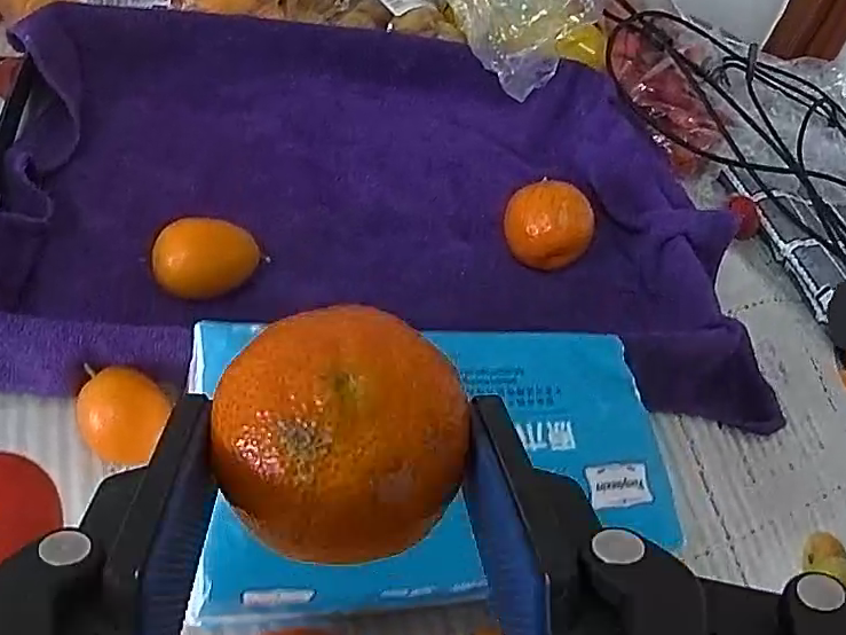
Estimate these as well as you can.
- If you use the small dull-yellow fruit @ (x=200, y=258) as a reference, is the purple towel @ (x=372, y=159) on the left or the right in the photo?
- Right.
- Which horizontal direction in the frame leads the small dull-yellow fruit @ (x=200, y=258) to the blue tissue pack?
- Right.
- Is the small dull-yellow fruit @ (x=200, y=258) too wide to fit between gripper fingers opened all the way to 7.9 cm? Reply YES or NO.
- NO.
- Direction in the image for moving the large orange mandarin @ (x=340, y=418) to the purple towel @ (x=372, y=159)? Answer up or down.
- Up.
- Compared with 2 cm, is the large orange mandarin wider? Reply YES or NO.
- YES.
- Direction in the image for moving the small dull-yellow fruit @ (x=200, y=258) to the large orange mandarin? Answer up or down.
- Down.
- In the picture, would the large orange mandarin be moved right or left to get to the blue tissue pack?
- Right.
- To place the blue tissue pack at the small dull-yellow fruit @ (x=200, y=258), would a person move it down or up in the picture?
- Up.
